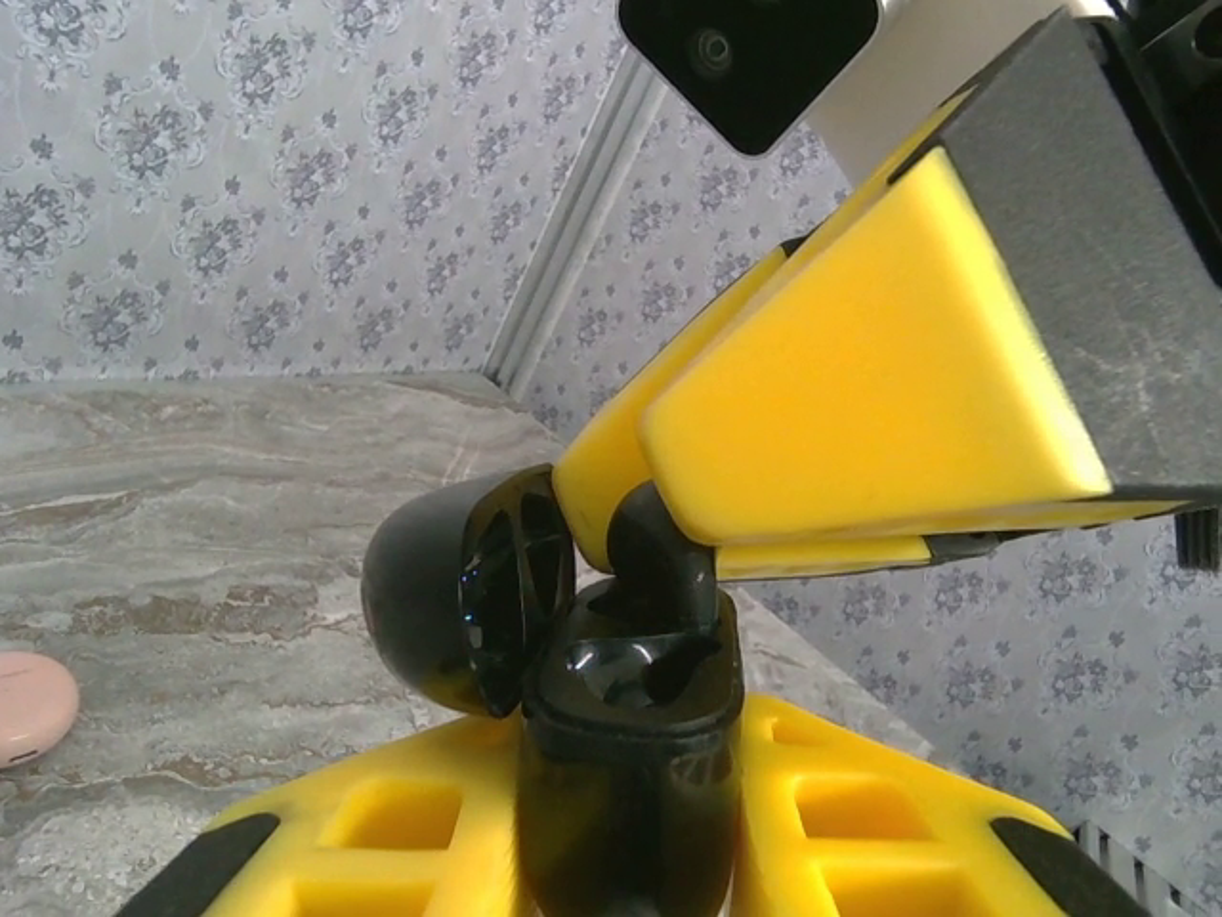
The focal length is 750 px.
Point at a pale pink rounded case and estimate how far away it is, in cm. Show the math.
Position in the image: (41, 698)
Endpoints: (39, 656), (39, 755)
Size in pixels = 755 - 656 = 99 px
Physical size ≈ 4.1 cm
Depth = focal length × physical size / size in pixels = 750 × 4.1 / 99 = 31.1 cm
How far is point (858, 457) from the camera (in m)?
0.070
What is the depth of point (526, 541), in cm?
8.4
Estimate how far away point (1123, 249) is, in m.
0.074
